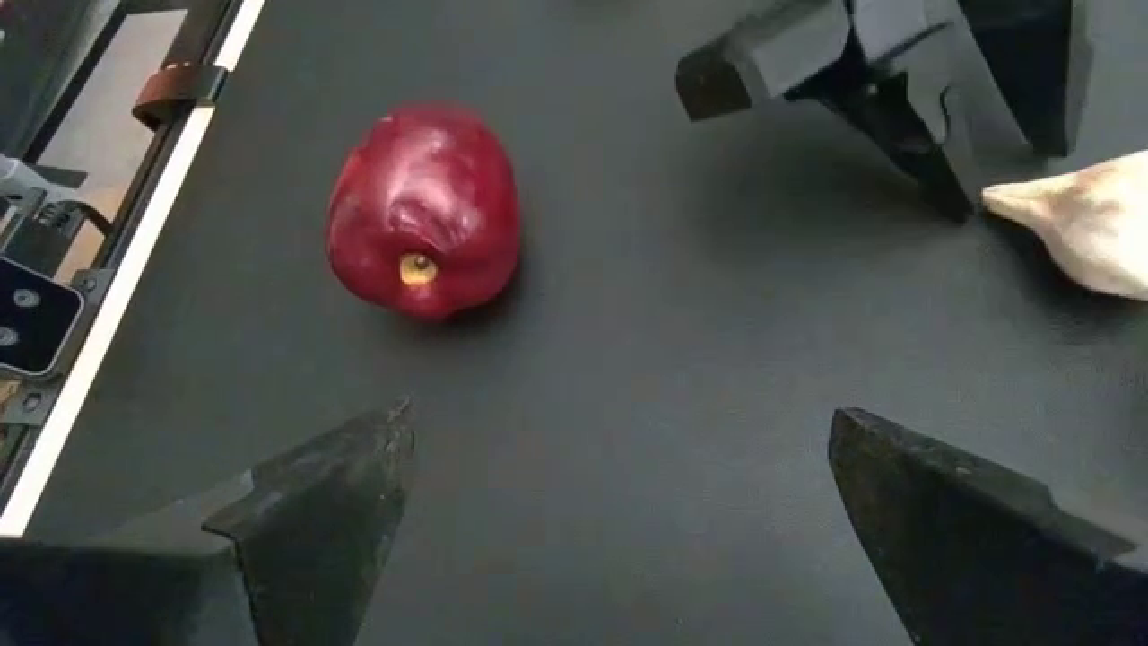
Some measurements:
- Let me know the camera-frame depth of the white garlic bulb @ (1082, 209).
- About 18.7 centimeters.
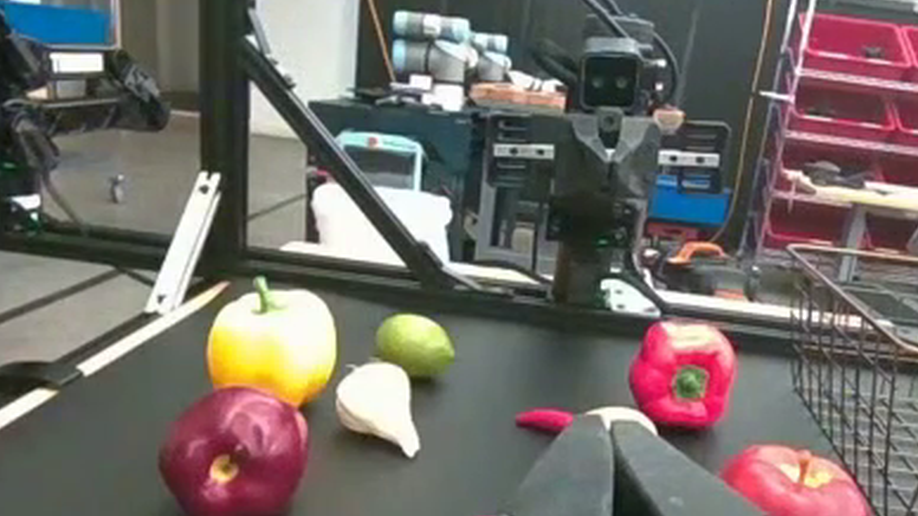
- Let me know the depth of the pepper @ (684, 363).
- About 54.6 centimeters.
